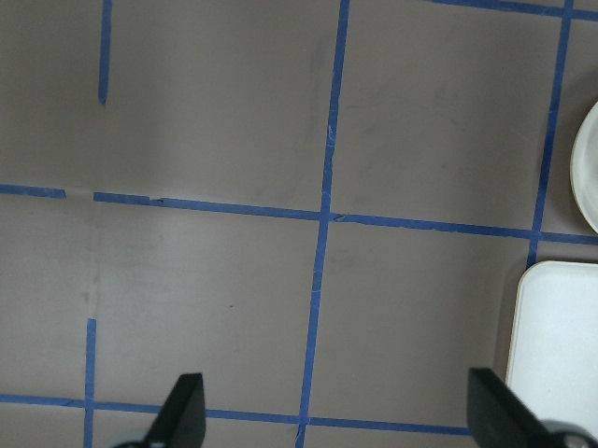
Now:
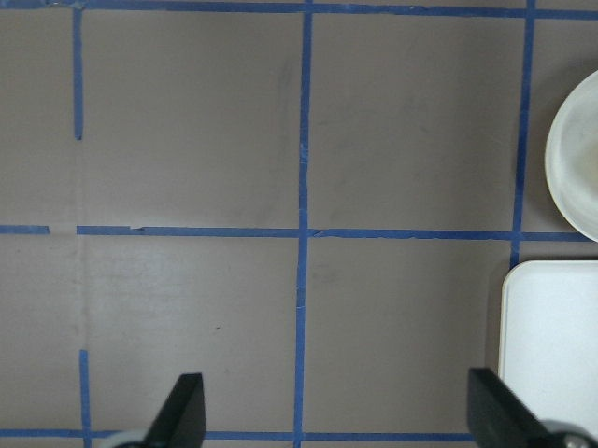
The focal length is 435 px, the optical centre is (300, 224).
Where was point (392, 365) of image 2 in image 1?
[402, 355]
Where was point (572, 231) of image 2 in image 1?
[591, 234]
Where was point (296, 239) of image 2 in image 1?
[317, 222]
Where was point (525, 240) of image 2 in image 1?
[544, 240]
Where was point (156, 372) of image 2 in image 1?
[164, 347]
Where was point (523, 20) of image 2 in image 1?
[560, 19]
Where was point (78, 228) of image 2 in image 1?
[96, 194]
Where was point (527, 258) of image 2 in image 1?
[544, 258]
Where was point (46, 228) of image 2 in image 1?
[62, 191]
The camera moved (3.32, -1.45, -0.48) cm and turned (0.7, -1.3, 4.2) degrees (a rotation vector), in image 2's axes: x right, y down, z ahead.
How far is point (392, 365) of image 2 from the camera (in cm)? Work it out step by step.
Match in image 1: (402, 355)
Lens distortion: small
With the camera's turn undone = (402, 355) rotated by (-0.7, 1.3, -4.2) degrees = (422, 353)
Disparity in x = 422 - 392 = 30 px
Pixels from centre = 422 - 300 = 122 px
Depth = (focal length * move right - pixels from centre * move ahead) / disparity = (435 * 3.32 - 122 * (-0.48)) / 30 = (1444.2 - (-58.56)) / 30 = 1502.76 / 30 = 50.1 cm
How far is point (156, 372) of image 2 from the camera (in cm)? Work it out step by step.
Match in image 1: (164, 347)
Lens distortion: small
With the camera's turn undone = (164, 347) rotated by (-0.7, 1.3, -4.2) degrees = (184, 361)
Disparity in x = 184 - 156 = 28 px
Pixels from centre = 184 - 300 = -116 px
Depth = (focal length * move right - pixels from centre * move ahead) / disparity = (435 * 3.32 - (-116) * (-0.48)) / 28 = (1444.2 - 55.68) / 28 = 1388.52 / 28 = 49.6 cm
